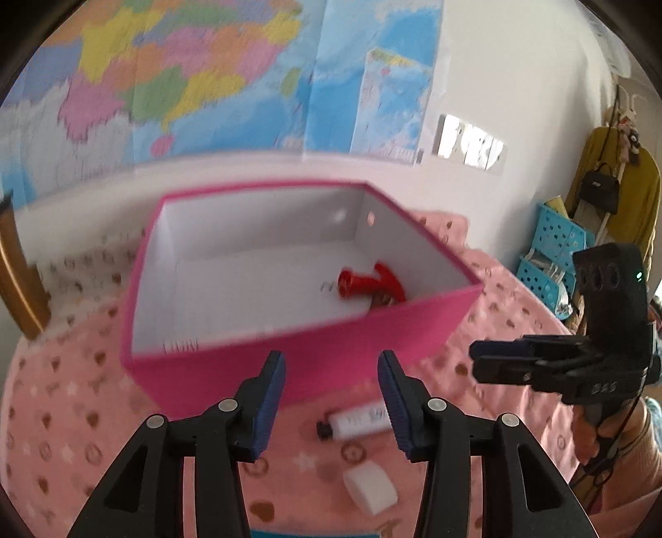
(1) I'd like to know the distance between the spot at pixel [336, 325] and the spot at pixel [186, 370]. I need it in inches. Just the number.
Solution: 3.6
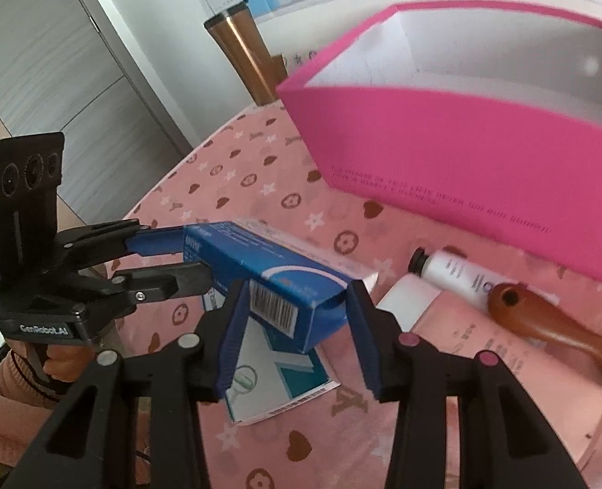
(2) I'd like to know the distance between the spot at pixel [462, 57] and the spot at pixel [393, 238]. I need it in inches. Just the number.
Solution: 10.4
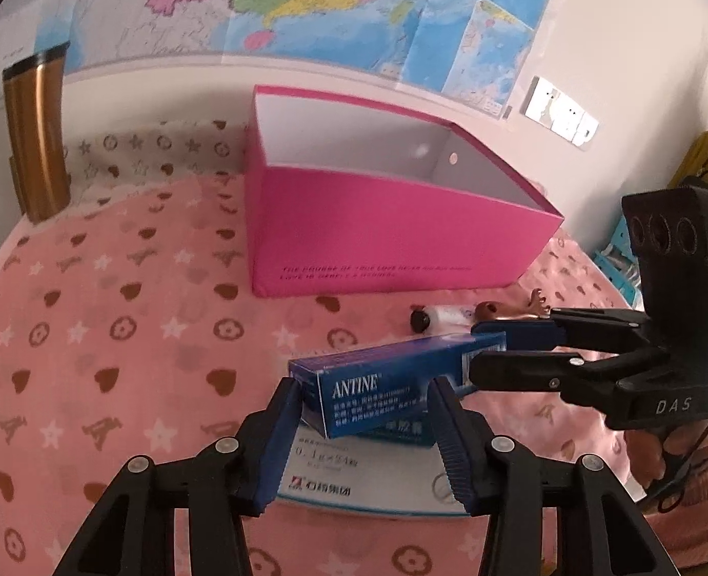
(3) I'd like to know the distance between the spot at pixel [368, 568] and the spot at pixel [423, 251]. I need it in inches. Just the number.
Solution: 8.7
